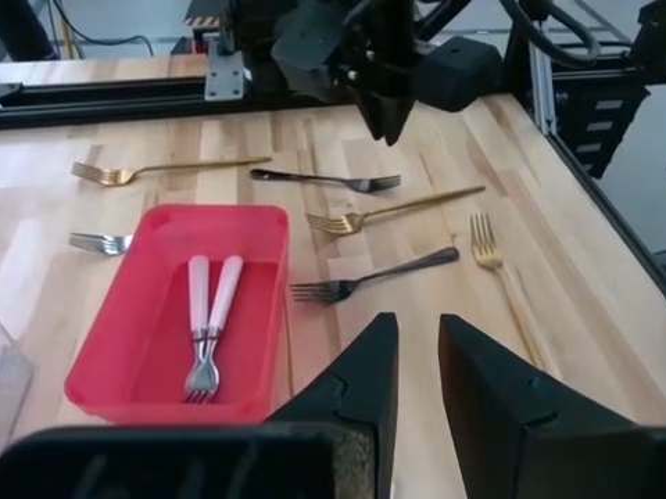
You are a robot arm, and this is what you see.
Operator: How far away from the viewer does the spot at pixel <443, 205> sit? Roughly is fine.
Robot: It's 50cm away.
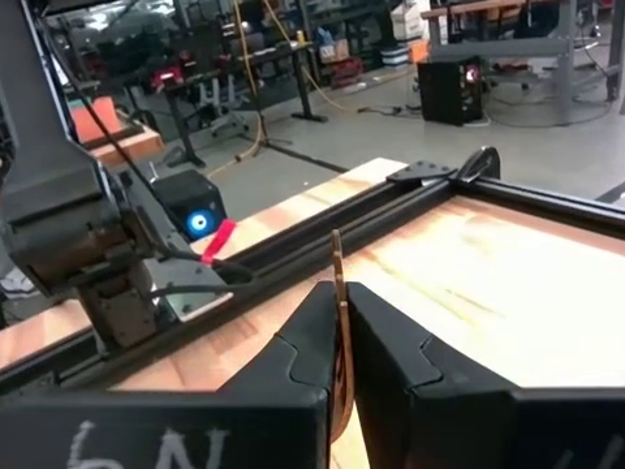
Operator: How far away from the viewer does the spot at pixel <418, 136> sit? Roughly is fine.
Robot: It's 324cm away.
